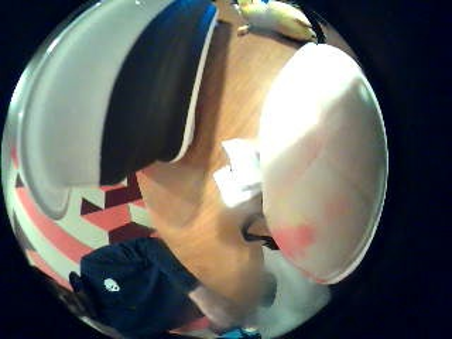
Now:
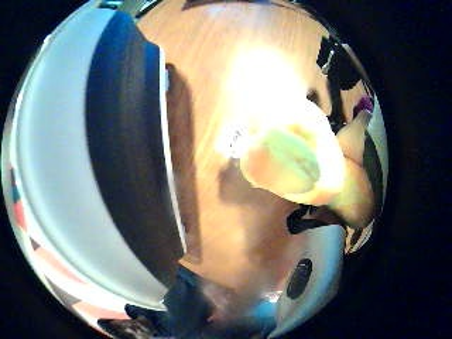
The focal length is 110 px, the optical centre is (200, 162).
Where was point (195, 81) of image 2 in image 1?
[238, 23]
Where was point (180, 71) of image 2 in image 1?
[228, 21]
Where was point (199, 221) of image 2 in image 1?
[221, 108]
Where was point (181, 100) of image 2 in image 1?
[227, 29]
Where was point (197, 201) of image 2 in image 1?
[224, 81]
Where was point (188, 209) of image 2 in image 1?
[210, 97]
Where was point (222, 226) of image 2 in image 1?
[252, 107]
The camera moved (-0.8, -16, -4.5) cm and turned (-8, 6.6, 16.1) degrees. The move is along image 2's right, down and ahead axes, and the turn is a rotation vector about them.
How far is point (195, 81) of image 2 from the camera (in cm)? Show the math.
In image 1: (238, 23)
Lens distortion: too large to triangulate
Depth by eye: about 9.9 cm
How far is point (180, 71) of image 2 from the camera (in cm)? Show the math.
In image 1: (228, 21)
Lens distortion: too large to triangulate
Depth by eye: about 10.3 cm
